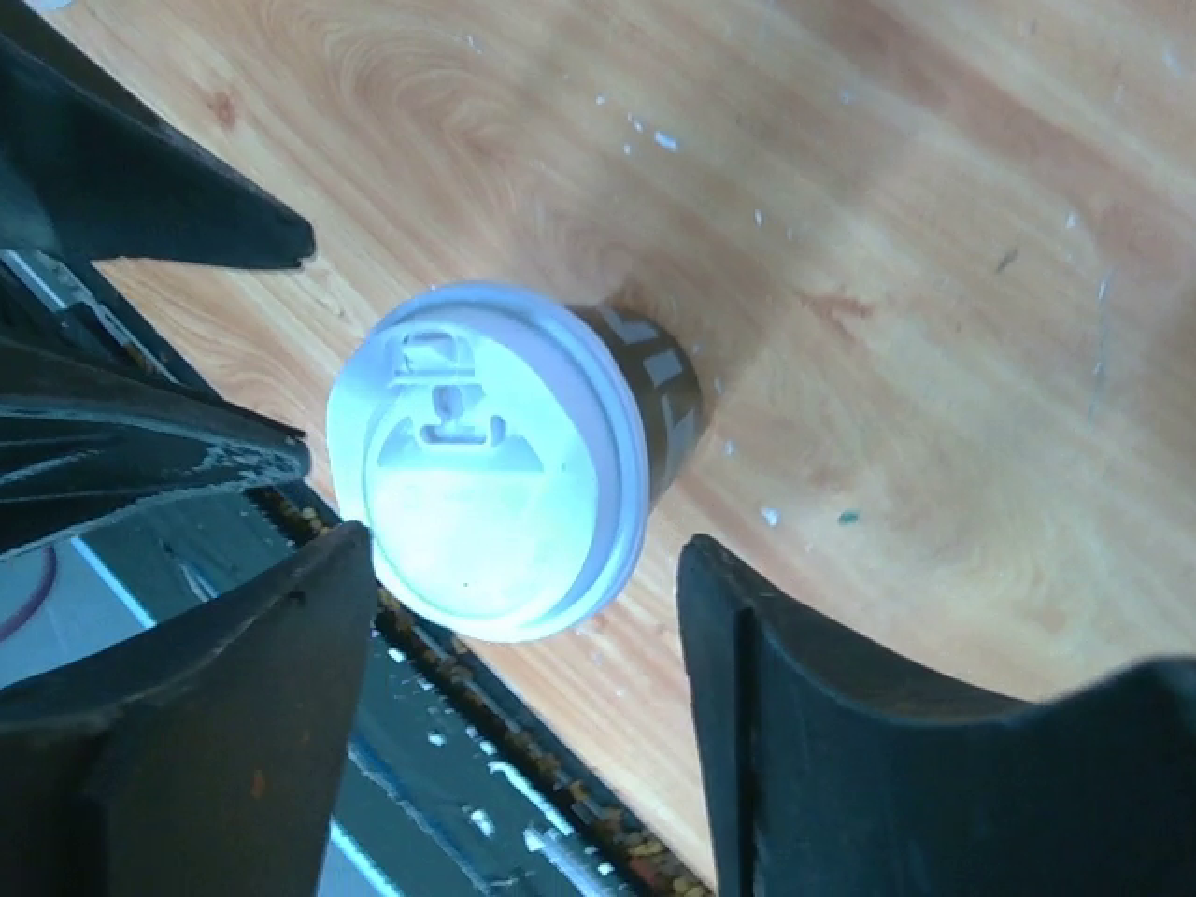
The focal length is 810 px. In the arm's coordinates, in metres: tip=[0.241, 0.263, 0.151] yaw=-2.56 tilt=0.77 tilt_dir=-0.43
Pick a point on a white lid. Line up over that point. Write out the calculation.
White lid: pixel (484, 425)
Going straight down, the gripper lands at: (595, 495)
Error right in the image ≈ -0.029 m
Error up in the image ≈ 0.013 m
Image right, in the arm's axes = (cos(yaw), sin(yaw)) = (cos(-2.56), sin(-2.56)) = (-0.836, -0.549)
Image up, in the arm's axes = (-sin(yaw), cos(yaw)) = (0.549, -0.836)
Move = error right × image right + error up × image up = -0.029 × (-0.836, -0.549) + 0.013 × (0.549, -0.836) = (0.031, 0.005) m
Goal = tip + move = (0.241, 0.263) + (0.031, 0.005) = (0.272, 0.268) m
Distance to move = √(0.031² + 0.005²) = 0.031 m
Already lined up (within 0.02 m)? 0.031 ≥ 0.02, so no
